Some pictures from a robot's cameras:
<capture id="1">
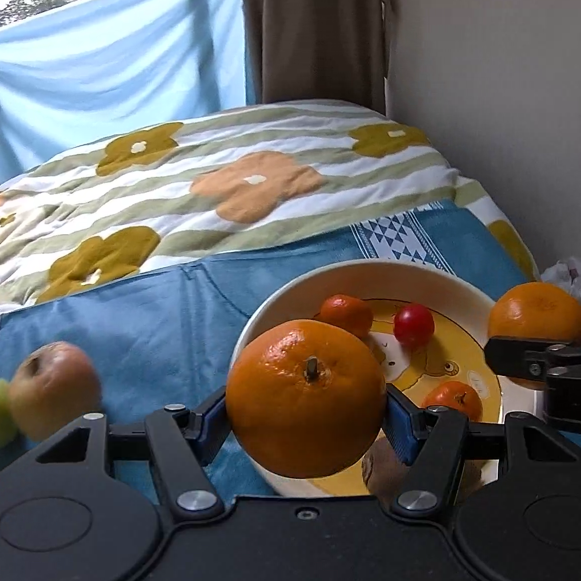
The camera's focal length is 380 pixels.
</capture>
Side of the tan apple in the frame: left.
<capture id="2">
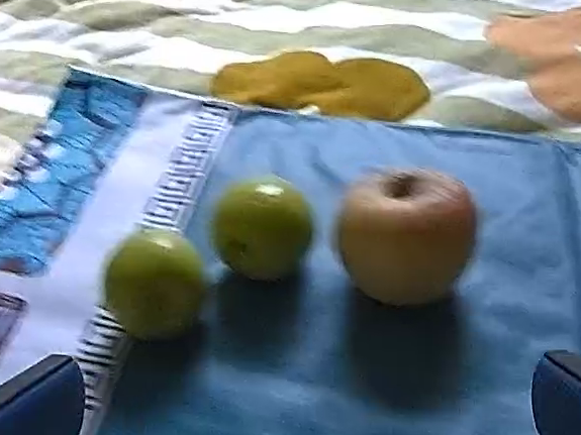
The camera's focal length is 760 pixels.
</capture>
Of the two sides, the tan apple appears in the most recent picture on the right.
